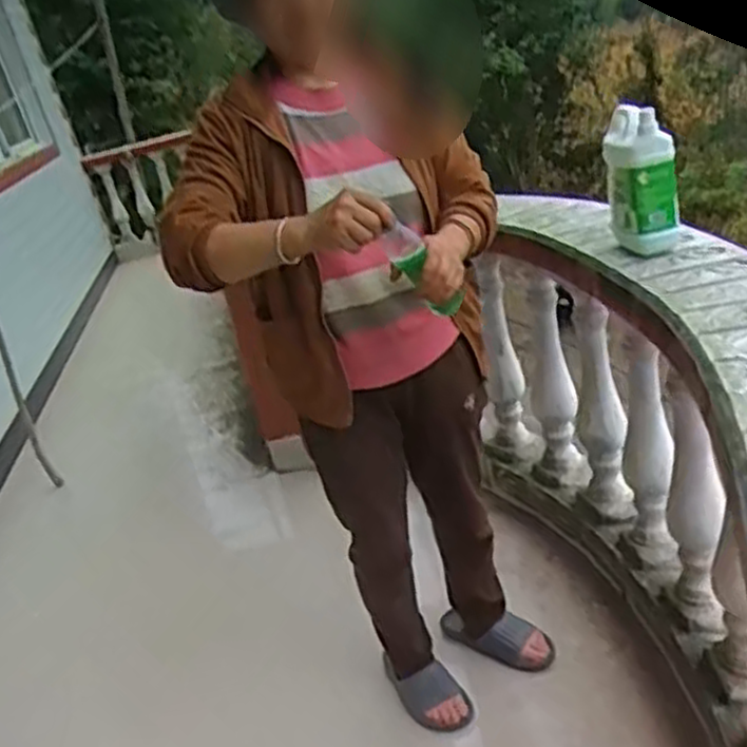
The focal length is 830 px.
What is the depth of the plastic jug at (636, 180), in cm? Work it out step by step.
Opposite edges: (635, 105), (646, 257)
Physical size: about 26.7 cm
Size in the image = sqrt((646 - 635)^2 + (257 - 105)^2) = 152 px
Distance from the camera = focal length * physical size / size in the image = 830 * 26.7 / 152 = 145.8 cm
